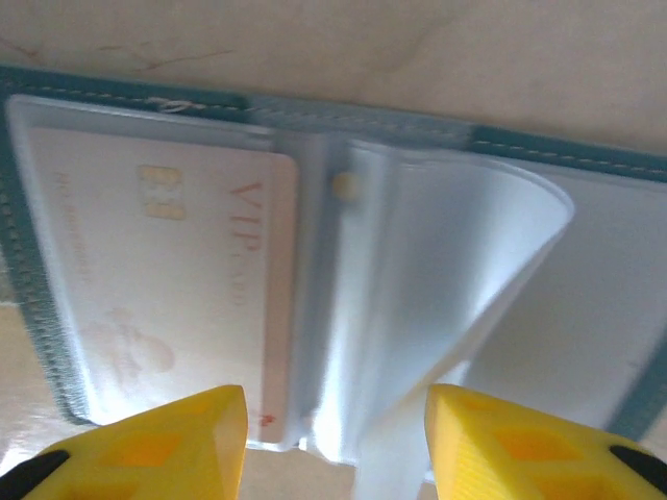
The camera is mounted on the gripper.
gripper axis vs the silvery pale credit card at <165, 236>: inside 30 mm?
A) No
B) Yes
A) No
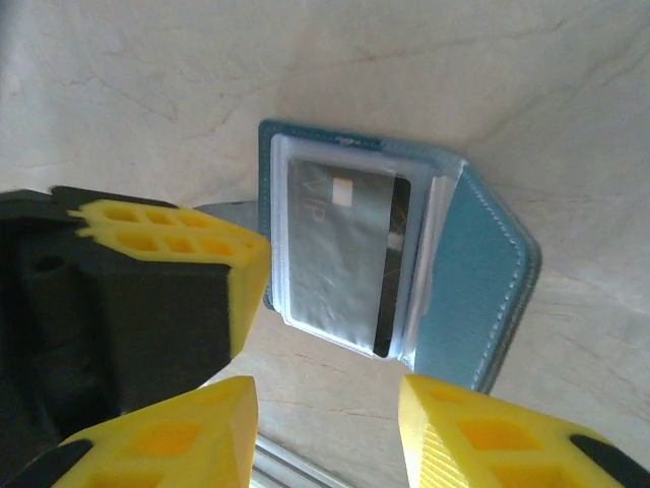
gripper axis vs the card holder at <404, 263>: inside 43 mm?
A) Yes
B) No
A) Yes
